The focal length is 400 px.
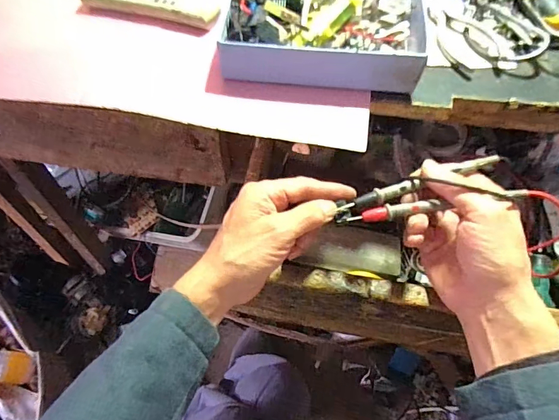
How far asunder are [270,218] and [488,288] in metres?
0.170

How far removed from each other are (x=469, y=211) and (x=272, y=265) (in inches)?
6.09

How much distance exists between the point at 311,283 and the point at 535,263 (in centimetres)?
24.8

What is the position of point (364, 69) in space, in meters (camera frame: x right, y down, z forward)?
(0.074, -0.123, 0.359)

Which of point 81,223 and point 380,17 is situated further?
point 81,223

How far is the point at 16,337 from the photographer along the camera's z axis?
0.863 meters

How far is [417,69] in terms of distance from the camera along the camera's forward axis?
0.354 metres

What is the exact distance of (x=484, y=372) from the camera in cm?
32.1

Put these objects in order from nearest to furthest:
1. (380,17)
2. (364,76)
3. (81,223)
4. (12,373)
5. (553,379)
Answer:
1. (553,379)
2. (364,76)
3. (380,17)
4. (12,373)
5. (81,223)

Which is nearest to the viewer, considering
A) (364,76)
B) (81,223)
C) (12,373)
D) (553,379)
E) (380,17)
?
(553,379)

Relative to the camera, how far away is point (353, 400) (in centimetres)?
100.2

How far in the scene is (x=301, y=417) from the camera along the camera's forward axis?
97.1 cm

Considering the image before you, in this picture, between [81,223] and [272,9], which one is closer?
[272,9]

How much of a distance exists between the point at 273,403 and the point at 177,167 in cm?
67.5

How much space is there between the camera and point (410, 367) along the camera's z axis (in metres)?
1.012

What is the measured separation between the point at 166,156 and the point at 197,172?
47mm

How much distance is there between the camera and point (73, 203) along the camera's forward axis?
0.913 meters

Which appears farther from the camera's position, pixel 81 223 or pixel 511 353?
pixel 81 223

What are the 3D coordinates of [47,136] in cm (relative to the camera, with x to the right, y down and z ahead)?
(-31.9, -10.2, 52.5)

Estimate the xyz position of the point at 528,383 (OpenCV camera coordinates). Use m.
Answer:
(0.169, 0.118, 0.296)

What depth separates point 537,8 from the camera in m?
0.409

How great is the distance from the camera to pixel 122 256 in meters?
1.126

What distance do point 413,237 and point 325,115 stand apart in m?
0.130
